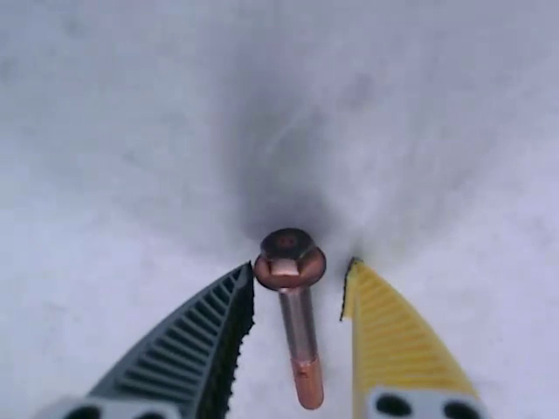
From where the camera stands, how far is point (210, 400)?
0.083 m

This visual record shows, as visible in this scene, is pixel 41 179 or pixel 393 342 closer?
pixel 393 342

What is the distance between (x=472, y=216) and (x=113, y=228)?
0.365 feet

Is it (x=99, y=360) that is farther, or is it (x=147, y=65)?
(x=99, y=360)

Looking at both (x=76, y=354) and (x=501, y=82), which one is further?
(x=76, y=354)

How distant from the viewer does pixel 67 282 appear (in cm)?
13.7

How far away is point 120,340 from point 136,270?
3.3 centimetres

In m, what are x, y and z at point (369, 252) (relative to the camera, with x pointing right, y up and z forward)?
(0.028, -0.013, 0.125)

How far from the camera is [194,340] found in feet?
0.302

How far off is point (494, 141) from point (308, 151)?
51 millimetres

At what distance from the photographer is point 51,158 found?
118mm

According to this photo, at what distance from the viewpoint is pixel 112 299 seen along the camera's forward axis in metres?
0.139

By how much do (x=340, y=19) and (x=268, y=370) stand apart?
12.1cm

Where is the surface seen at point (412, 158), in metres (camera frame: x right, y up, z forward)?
(0.037, 0.015, 0.111)

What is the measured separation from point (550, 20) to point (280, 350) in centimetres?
12.7

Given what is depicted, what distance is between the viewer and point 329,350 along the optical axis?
0.143 m

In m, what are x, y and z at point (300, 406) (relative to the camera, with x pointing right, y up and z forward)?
(0.008, -0.077, 0.156)

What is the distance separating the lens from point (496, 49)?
98mm

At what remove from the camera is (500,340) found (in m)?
0.136

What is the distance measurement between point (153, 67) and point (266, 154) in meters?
0.038

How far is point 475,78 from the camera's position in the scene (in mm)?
102
